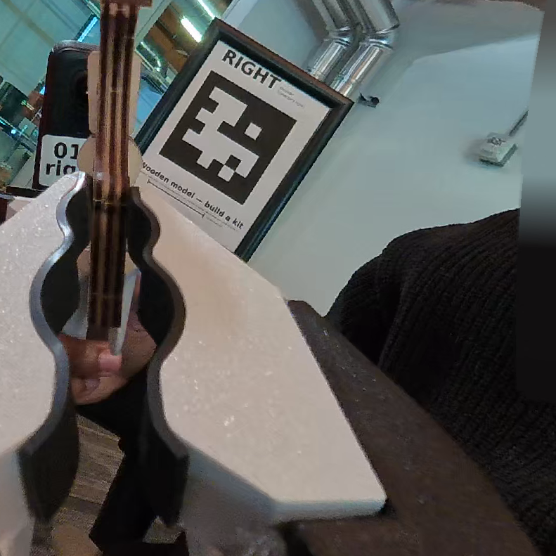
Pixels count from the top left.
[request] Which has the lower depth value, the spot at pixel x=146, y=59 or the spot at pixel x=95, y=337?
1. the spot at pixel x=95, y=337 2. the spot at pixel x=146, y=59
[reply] 1. the spot at pixel x=95, y=337
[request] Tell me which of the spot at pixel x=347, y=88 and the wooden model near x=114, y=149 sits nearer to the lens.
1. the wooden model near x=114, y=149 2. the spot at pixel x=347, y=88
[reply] 1. the wooden model near x=114, y=149
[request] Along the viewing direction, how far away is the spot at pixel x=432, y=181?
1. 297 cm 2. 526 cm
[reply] 1. 297 cm
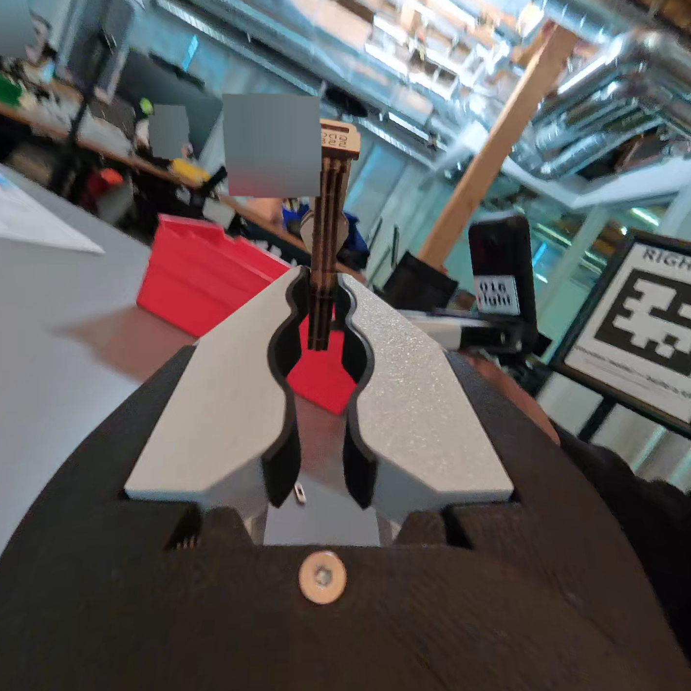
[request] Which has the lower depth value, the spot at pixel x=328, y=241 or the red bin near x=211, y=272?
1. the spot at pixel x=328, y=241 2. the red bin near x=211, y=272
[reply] 1. the spot at pixel x=328, y=241
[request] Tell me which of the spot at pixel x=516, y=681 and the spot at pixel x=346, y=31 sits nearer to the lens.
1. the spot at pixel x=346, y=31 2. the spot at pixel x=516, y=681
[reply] 2. the spot at pixel x=516, y=681
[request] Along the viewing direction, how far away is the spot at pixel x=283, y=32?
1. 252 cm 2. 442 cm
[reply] 2. 442 cm
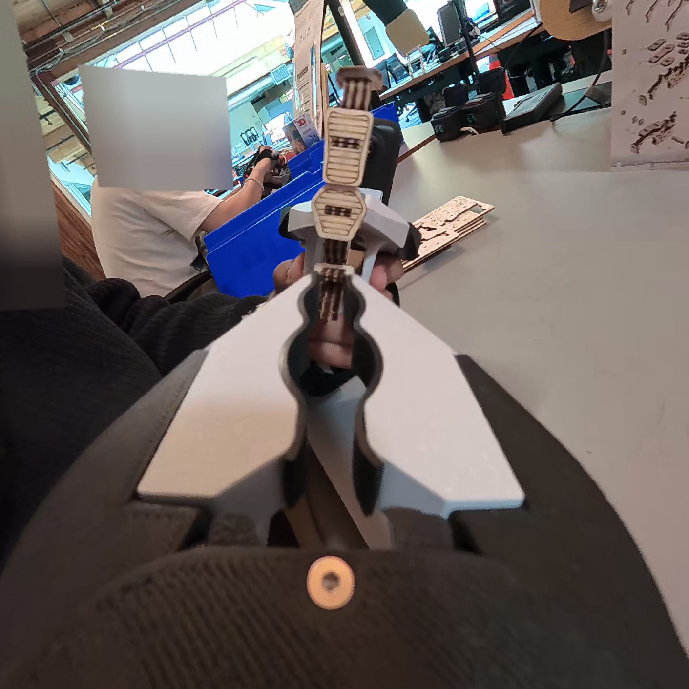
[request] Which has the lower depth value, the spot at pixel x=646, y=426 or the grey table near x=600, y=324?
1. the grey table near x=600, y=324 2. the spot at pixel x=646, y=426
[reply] 2. the spot at pixel x=646, y=426
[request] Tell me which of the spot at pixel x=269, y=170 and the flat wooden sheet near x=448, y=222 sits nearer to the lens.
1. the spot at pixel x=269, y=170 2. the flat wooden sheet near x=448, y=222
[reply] 2. the flat wooden sheet near x=448, y=222
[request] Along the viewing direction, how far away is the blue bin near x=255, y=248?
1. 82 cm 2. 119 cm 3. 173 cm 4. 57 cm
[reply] 4. 57 cm
